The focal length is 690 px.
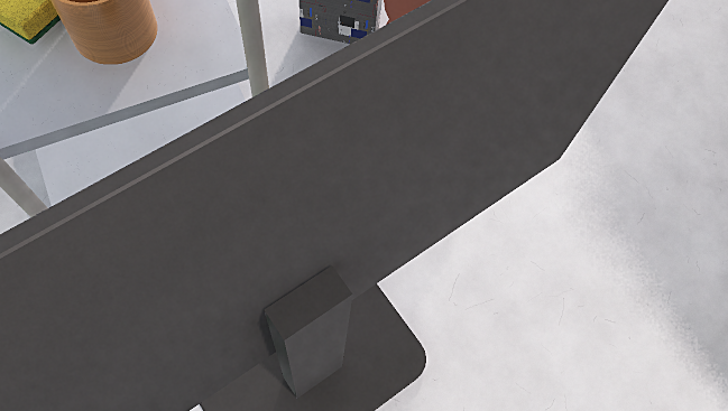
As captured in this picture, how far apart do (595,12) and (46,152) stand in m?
0.64

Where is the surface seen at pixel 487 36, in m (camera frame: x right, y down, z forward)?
(0.059, -0.081, 0.326)

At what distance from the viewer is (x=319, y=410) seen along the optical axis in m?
0.70

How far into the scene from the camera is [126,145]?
0.80 m

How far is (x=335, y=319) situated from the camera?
50.6 centimetres

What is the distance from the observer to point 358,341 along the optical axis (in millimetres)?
731

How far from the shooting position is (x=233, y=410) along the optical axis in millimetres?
697

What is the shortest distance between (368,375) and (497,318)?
15.7cm

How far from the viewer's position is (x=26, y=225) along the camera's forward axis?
23.2 cm

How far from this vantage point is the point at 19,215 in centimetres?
77.5

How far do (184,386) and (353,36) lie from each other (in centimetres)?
52.2

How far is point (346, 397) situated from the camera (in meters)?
0.71

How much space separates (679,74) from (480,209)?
437mm

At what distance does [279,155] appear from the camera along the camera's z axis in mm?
293

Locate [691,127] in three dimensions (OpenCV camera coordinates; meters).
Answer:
(0.418, -0.100, 0.872)

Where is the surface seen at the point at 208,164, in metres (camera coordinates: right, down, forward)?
(-0.059, -0.016, 0.262)
